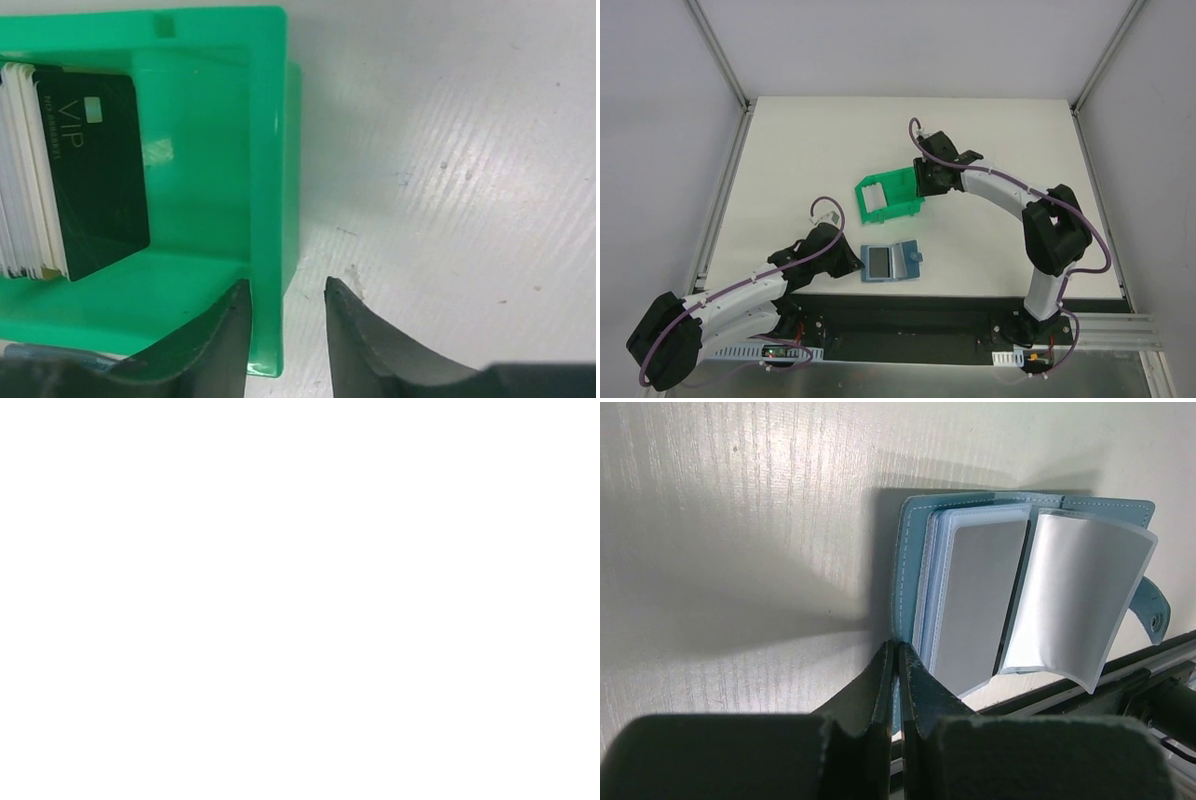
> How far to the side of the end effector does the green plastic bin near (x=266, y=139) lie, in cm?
Left by 0.6 cm.
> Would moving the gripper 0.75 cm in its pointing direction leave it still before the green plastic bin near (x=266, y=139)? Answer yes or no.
Yes.
